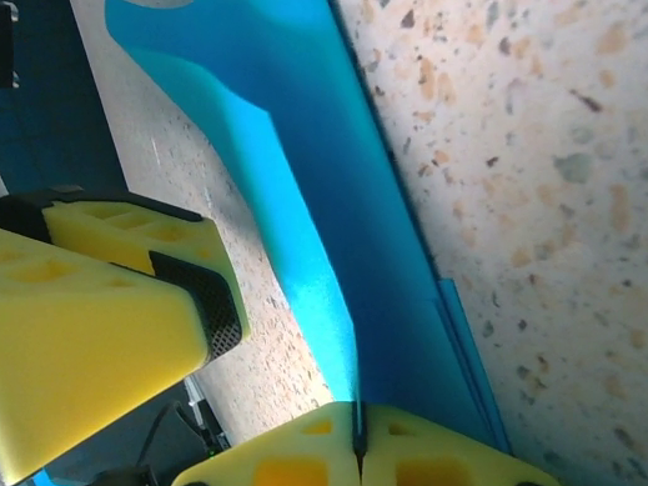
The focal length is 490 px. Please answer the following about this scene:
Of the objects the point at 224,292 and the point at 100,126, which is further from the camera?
the point at 100,126

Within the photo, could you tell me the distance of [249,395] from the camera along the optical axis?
0.958 feet

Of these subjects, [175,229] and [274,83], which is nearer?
[274,83]

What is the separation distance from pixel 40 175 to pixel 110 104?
168mm

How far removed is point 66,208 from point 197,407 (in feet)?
1.698

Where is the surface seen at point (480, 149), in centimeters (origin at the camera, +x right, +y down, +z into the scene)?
(2.1, -1.2, 6.4)

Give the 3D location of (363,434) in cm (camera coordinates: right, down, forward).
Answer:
(0.6, 3.0, 7.5)

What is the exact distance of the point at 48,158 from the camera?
2.010ft

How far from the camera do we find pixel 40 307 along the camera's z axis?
0.083m

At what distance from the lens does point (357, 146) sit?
84 mm

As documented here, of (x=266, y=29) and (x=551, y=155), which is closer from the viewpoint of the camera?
(x=551, y=155)

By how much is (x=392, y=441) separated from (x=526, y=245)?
0.035 metres

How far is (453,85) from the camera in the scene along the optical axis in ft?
0.211

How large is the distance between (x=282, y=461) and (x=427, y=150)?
0.050 metres

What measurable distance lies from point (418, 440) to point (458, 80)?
52mm

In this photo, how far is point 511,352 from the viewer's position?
70mm

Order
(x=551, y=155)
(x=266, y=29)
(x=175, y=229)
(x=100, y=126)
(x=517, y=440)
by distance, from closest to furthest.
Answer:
1. (x=551, y=155)
2. (x=517, y=440)
3. (x=266, y=29)
4. (x=175, y=229)
5. (x=100, y=126)

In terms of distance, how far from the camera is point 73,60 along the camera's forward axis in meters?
0.591

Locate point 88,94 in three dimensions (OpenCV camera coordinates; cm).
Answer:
(-28.4, -17.9, 60.7)

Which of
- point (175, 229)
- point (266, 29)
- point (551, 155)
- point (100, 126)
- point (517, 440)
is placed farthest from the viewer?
point (100, 126)

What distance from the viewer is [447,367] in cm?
8.1

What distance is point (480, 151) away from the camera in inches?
2.51
